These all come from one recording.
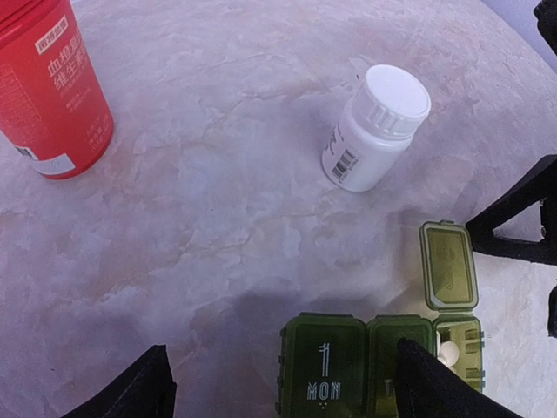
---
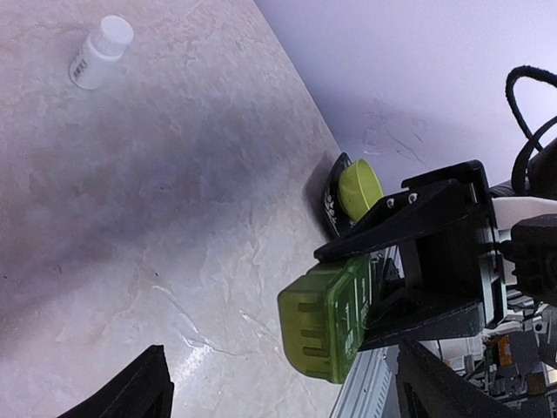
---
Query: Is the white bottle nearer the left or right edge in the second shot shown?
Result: Left.
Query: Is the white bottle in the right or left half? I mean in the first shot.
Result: Right.
